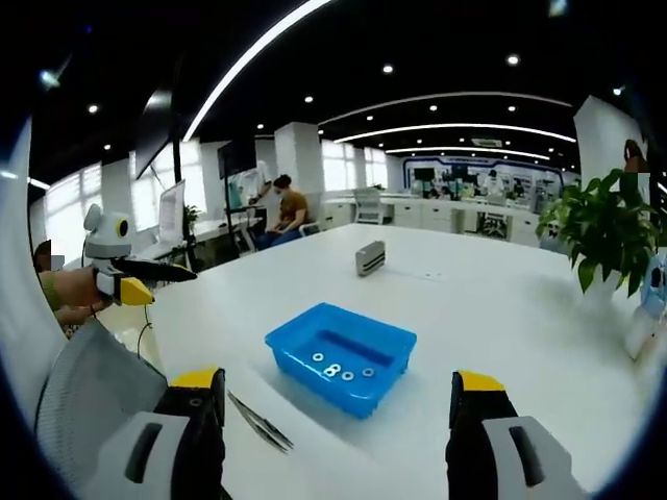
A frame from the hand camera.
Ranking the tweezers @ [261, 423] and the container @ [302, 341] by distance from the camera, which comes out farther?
The container.
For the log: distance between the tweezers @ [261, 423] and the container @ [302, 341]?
~0.15 meters.
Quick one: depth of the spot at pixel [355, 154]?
~5.33 meters.
